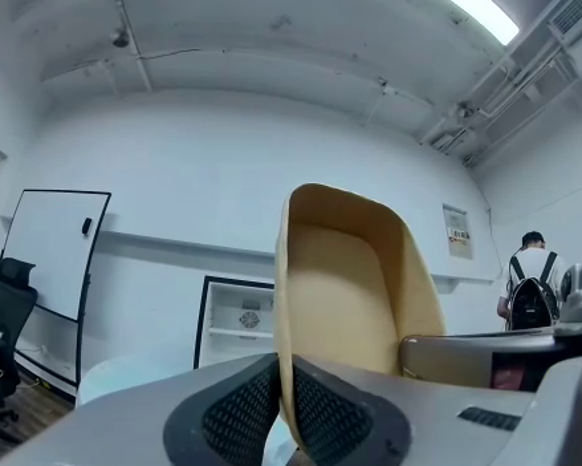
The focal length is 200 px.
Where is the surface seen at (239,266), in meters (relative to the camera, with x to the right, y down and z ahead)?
(-0.374, 0.237, 1.402)

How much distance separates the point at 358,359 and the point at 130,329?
165.8 centimetres

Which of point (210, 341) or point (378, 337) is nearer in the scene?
point (378, 337)

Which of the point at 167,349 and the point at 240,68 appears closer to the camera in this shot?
the point at 167,349

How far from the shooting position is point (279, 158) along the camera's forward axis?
5.306 feet

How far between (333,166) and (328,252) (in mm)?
1669

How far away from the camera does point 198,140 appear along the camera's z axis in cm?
156.0

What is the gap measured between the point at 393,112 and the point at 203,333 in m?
2.474

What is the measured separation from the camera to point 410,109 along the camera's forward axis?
176.2 cm

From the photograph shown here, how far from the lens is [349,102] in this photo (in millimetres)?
1879

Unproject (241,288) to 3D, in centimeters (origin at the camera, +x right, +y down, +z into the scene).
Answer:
(-20.0, 22.5, 77.7)

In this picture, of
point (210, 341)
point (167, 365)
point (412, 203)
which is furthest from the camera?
point (412, 203)

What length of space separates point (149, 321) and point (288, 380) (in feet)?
5.127

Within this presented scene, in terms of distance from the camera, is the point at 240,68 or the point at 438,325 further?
the point at 240,68

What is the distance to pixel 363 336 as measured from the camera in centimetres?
13.2

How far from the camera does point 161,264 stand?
51.40 inches

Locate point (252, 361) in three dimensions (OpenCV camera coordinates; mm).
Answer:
(-19, 64, 87)

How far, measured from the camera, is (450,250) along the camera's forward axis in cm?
164.3

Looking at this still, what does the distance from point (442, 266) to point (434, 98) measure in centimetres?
164.9

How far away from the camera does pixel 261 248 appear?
133.8 cm

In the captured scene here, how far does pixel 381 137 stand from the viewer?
1.952 m

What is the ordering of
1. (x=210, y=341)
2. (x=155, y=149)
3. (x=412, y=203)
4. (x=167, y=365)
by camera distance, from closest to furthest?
(x=210, y=341)
(x=167, y=365)
(x=155, y=149)
(x=412, y=203)

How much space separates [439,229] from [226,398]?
7.156 feet
